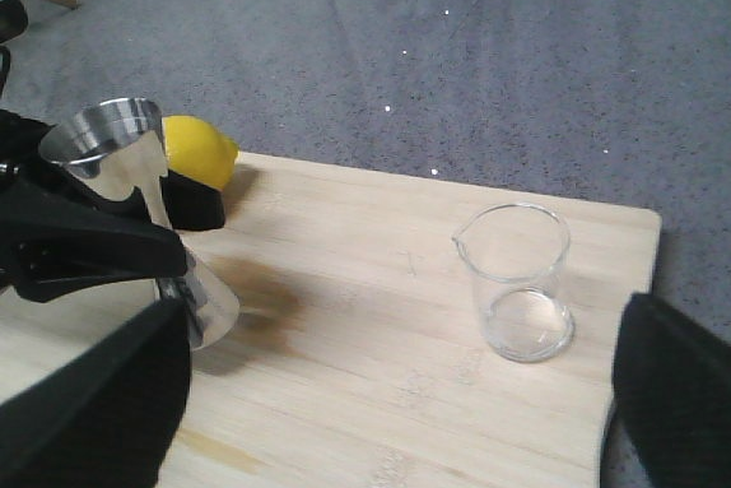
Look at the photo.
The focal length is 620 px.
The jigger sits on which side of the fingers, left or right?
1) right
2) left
2
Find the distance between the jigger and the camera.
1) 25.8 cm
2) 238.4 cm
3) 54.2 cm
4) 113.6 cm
1
